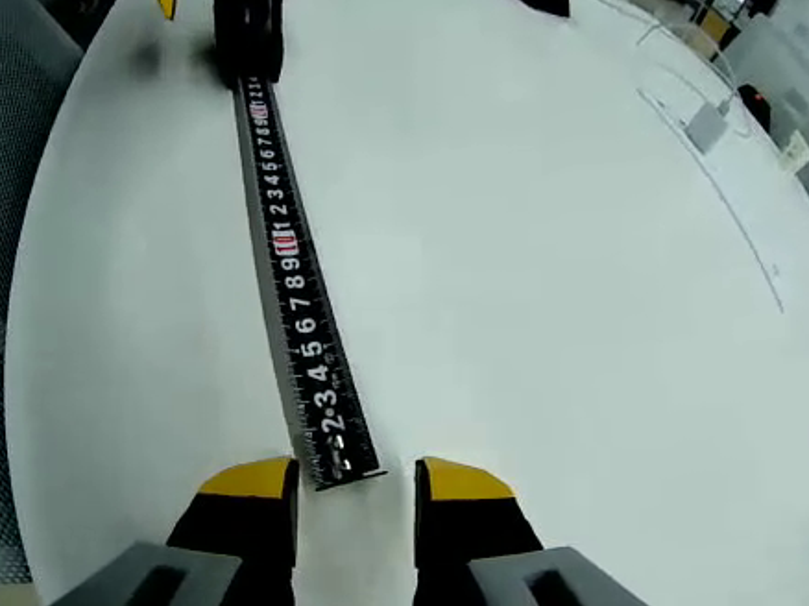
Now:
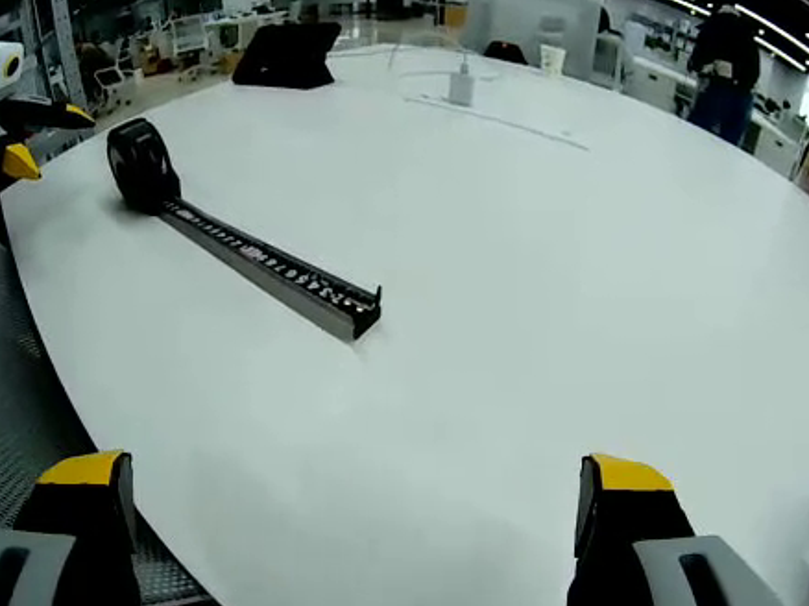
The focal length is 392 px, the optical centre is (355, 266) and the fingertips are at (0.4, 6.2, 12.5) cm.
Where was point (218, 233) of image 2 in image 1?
[270, 162]
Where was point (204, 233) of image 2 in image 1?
[254, 152]
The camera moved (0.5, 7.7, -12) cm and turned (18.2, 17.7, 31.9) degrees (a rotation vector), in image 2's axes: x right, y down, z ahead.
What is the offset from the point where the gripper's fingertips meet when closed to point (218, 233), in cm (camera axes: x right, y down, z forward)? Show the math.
Same point in image 1: (270, 162)
Lens distortion: small
Without the rotation = (270, 162) rotated by (-18.2, -17.7, -31.9) degrees = (123, 382)
Shift in y = 382 − 233 = 149 px
Pixels from centre = 382 − 266 = 116 px
Depth = (focal length × move down − pixels from centre × move ahead) ÷ shift = (392 × 7.7 − 116 × (-12)) ÷ 149 = (3018.4 − (-1392)) ÷ 149 = 4410.4 ÷ 149 = 29.6 cm
Right of the camera ≈ -10.8 cm
Down from the camera ≈ -2.6 cm
From the fingertips = (right, down, depth) − fingertips = (-10.8, -2.6, 29.6) − (0.4, 6.2, 12.5) = (-11.2, -8.8, 17.1) cm
Between the fingers? no
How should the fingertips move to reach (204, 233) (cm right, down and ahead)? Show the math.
Same point in image 1: (254, 152)
Lens distortion: small
Without the rotation = (254, 152) rotated by (-18.2, -17.7, -31.9) degrees = (99, 383)
Shift in y = 383 − 233 = 150 px
Pixels from centre = 383 − 266 = 117 px
Depth = (focal length × move down − pixels from centre × move ahead) ÷ shift = (392 × 7.7 − 117 × (-12)) ÷ 150 = (3018.4 − (-1404)) ÷ 150 = 4422.4 ÷ 150 = 29.5 cm
Right of the camera ≈ -12.1 cm
Down from the camera ≈ -2.6 cm
From the fingertips = (right, down, depth) − fingertips = (-12.1, -2.6, 29.5) − (0.4, 6.2, 12.5) = (-12.5, -8.8, 17.0) cm
Between the fingers? no
